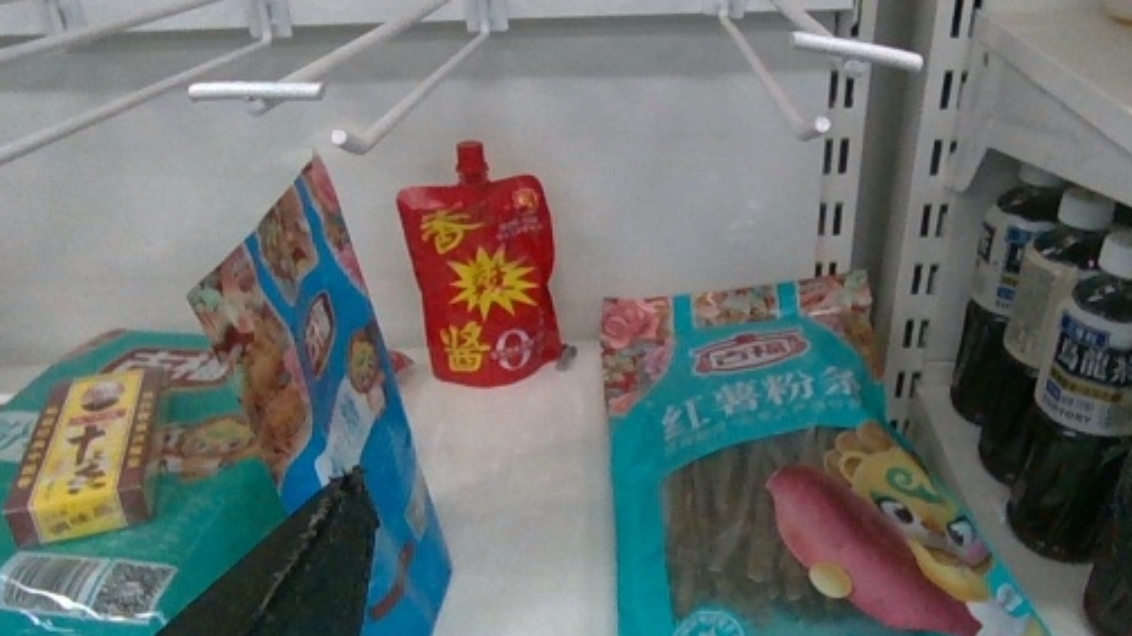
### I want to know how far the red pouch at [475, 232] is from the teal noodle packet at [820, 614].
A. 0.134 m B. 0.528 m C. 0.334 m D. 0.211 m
C

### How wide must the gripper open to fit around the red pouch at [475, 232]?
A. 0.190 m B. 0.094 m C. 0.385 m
B

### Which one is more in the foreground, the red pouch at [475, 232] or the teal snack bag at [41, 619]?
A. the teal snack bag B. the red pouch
A

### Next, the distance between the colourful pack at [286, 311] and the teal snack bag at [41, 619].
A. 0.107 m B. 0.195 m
B

